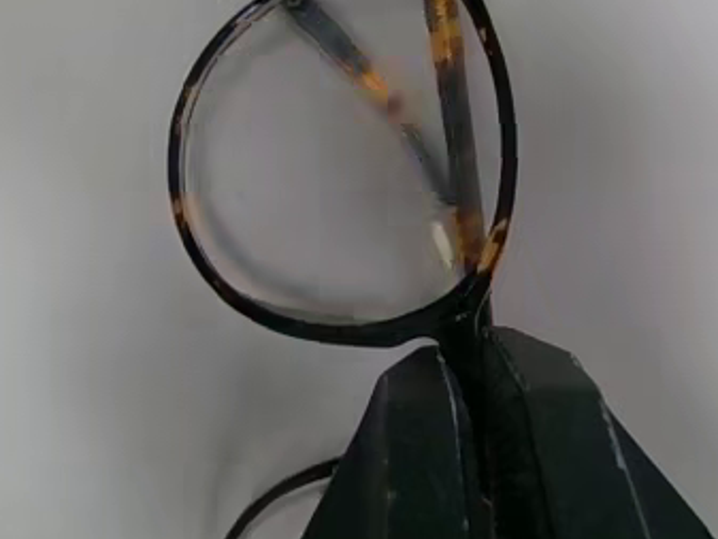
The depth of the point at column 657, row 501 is 6.5 cm.
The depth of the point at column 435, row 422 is 7.3 cm.
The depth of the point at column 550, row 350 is 8.5 cm.
